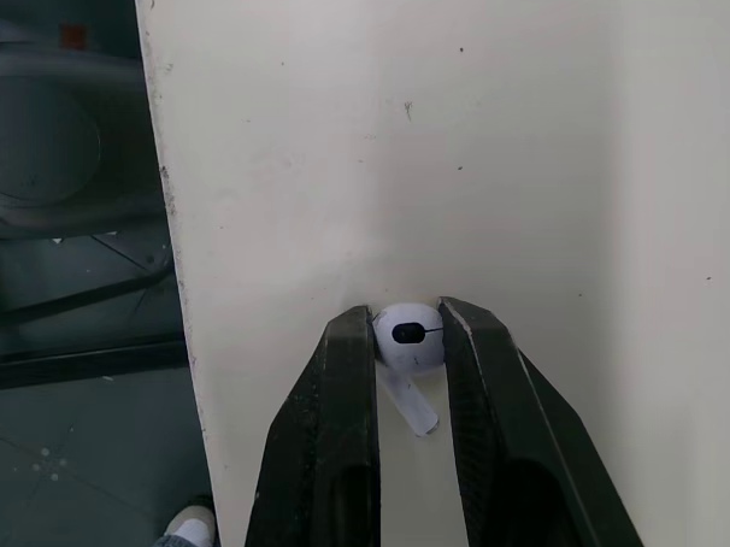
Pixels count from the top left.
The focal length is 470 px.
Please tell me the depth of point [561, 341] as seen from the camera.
4 in
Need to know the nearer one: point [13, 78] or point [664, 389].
point [664, 389]
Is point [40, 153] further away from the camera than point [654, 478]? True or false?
true
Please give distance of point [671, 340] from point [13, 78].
11 in
